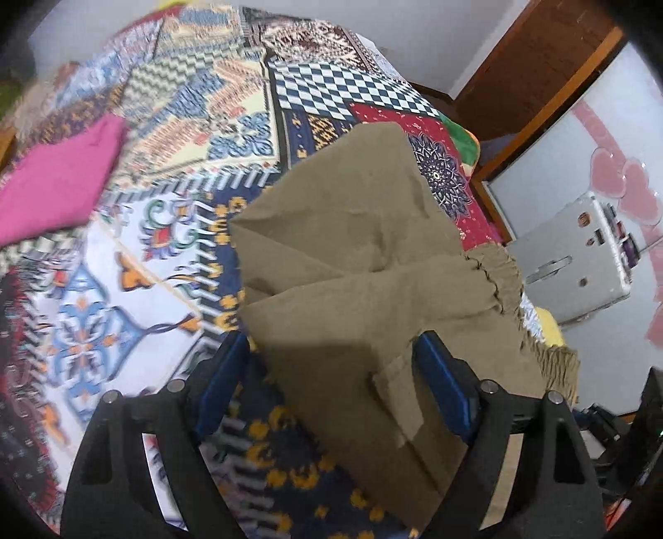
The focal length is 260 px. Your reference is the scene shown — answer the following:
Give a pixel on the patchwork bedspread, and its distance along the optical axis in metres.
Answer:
[124, 270], 0.127 metres

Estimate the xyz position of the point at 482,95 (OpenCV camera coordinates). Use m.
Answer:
(1.171, -1.349, 1.395)

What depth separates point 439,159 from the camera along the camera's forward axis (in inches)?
10.92

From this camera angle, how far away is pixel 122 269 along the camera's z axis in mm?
127

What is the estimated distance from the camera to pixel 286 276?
124mm

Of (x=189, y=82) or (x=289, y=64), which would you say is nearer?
(x=189, y=82)

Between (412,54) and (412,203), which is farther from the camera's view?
(412,54)

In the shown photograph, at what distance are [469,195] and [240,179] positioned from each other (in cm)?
27.2

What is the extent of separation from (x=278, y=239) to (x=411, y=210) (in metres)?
0.097

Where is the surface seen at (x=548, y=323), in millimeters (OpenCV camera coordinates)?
(269, 69, 226)

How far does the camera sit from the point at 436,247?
167 mm

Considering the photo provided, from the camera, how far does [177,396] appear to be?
6.0 cm

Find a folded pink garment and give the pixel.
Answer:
(58, 187)

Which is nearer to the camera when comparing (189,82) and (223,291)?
(223,291)

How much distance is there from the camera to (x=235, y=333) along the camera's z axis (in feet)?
0.333

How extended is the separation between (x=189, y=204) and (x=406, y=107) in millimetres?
299

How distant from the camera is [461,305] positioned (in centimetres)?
12.9

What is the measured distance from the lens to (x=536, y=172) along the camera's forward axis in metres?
0.852

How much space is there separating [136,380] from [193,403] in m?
0.070
